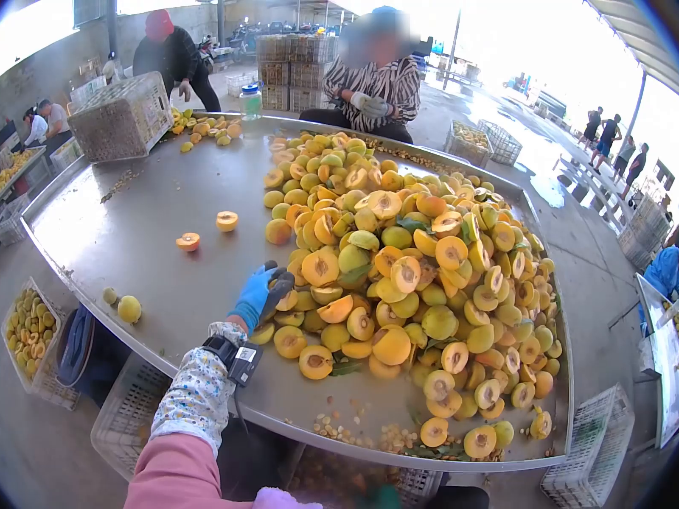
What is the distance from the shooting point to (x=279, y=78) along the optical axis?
204.0 centimetres

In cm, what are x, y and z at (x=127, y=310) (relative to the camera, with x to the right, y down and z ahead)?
(-46.3, 12.3, 42.4)

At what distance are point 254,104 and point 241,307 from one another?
0.968 meters

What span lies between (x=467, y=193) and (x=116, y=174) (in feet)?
4.569

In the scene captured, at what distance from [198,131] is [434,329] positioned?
4.182ft

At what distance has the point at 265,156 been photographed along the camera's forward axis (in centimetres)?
100.9

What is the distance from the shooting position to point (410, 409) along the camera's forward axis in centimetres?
42.9

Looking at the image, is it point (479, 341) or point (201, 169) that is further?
point (201, 169)

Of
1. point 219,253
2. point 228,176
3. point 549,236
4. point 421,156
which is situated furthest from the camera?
point 549,236

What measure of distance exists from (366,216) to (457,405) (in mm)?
423

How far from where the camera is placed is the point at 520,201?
96.2 cm

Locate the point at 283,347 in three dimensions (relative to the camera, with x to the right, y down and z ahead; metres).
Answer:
(-0.104, 0.175, 0.464)

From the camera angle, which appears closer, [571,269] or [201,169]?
[201,169]

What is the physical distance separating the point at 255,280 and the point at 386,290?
0.244 meters

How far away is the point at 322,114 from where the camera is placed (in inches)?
45.41

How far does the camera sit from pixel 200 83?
5.469 ft

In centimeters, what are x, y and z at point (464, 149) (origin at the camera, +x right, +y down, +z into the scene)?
(95.1, -78.9, 170.2)

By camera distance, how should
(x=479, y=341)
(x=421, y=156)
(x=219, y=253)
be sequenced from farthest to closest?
(x=421, y=156) > (x=219, y=253) > (x=479, y=341)

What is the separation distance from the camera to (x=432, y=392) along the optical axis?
407mm

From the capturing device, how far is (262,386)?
44.0 centimetres

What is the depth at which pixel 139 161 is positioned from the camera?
864 mm

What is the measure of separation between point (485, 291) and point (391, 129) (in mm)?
1012

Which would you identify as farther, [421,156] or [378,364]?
[421,156]
